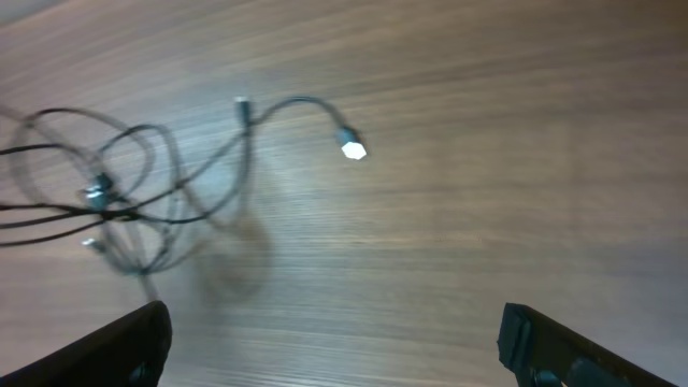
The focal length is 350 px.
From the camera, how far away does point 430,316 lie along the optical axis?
12.19 inches

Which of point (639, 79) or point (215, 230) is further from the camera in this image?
point (215, 230)

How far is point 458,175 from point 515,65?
0.108 metres

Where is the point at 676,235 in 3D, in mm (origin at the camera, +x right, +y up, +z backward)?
(249, -32, -256)

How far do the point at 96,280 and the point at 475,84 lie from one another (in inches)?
19.99

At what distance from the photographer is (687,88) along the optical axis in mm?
261

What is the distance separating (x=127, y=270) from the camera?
43.4 centimetres

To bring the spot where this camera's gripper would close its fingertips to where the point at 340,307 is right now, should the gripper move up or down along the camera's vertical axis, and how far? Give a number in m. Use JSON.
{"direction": "down", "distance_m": 0.077}

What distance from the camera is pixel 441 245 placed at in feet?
1.023

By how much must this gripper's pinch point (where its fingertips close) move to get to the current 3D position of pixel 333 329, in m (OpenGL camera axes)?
(-0.006, -0.098, -0.244)

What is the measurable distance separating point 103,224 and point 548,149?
51.8cm

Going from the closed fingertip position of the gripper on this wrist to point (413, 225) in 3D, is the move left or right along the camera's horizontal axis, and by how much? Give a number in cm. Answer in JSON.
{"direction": "right", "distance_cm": 6.7}

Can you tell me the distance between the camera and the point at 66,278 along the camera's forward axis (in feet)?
1.543

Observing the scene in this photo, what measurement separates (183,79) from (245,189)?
0.555 feet

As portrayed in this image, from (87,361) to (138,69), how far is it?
1.604 ft

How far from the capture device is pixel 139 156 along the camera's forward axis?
0.443m

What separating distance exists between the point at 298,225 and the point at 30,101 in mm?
492

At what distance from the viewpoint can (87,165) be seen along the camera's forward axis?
1.555ft

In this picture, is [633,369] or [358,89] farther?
[358,89]

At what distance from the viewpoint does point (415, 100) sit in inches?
12.97

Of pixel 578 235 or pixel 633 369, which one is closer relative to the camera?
pixel 633 369

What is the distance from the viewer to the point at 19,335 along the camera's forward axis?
492 millimetres

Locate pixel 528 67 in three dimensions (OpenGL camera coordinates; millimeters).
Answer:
(162, 108, -299)

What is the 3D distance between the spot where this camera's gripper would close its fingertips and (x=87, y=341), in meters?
0.057

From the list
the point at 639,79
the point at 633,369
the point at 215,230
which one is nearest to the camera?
the point at 633,369

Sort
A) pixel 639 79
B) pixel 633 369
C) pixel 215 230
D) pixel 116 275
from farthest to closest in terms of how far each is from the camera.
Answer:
pixel 116 275
pixel 215 230
pixel 639 79
pixel 633 369

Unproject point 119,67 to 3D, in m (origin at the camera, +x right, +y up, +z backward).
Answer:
(-0.299, 0.170, -0.468)
